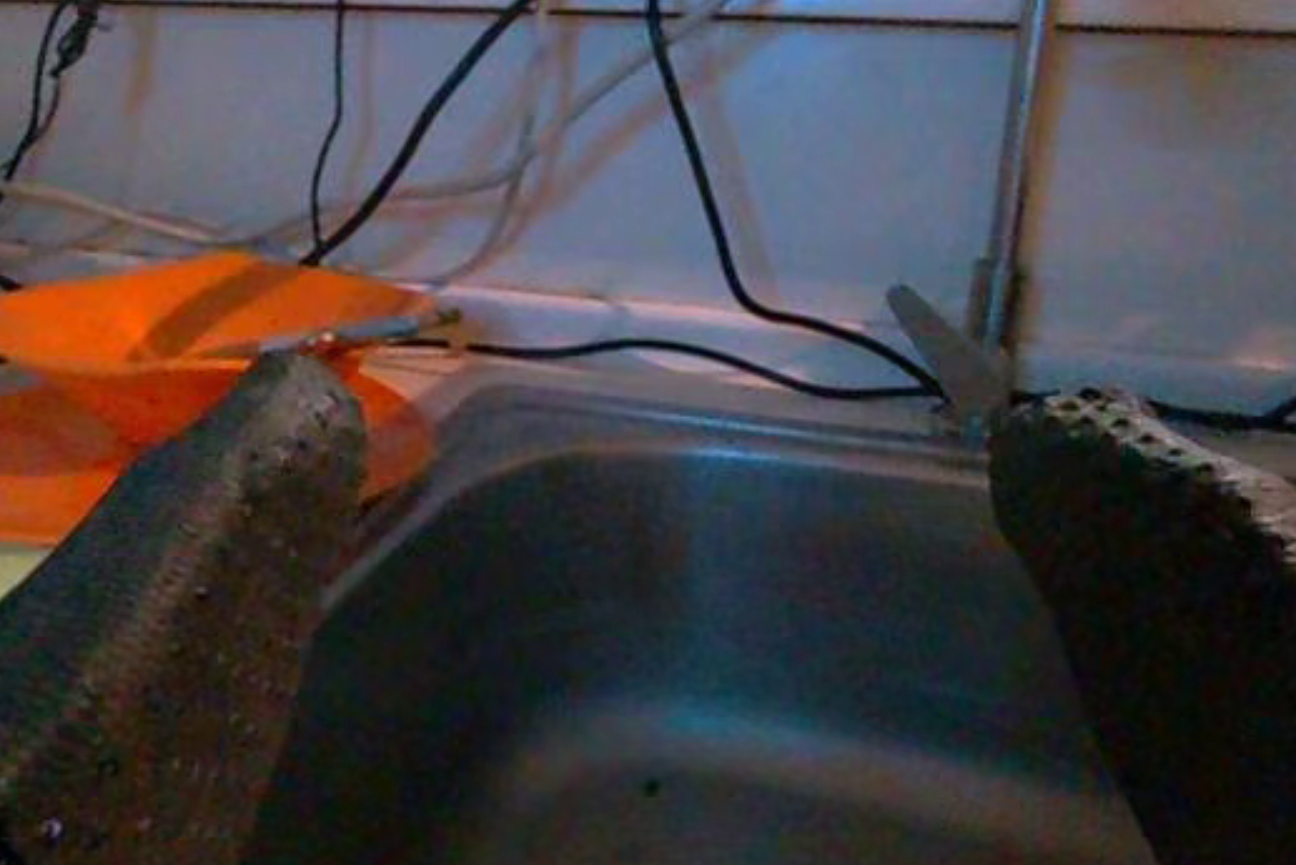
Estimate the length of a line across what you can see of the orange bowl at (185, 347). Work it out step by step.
True span ≈ 16.5 cm
Edges: (42, 374), (424, 303)
Span in pixels = √((424 − 42)² + (374 − 303)²) = 389 px
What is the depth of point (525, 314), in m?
0.58
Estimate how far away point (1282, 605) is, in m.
0.07
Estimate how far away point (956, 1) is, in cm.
46.7
